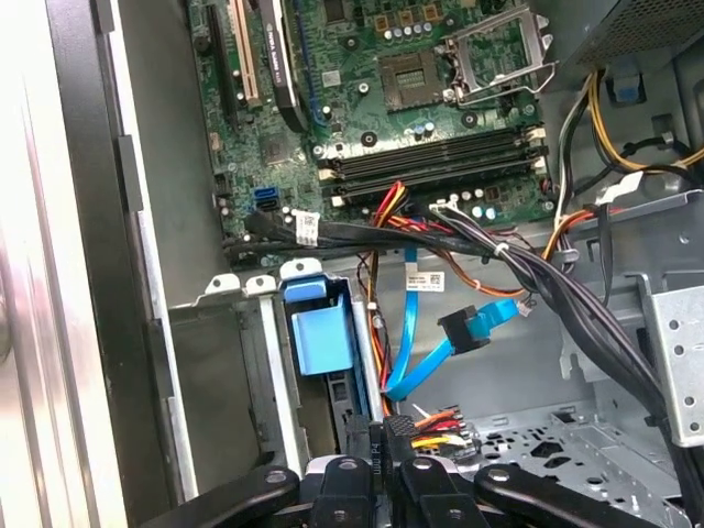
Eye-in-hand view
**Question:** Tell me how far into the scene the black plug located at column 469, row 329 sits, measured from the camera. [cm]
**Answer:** 20.8

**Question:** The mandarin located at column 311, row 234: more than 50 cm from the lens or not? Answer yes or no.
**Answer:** Not in view

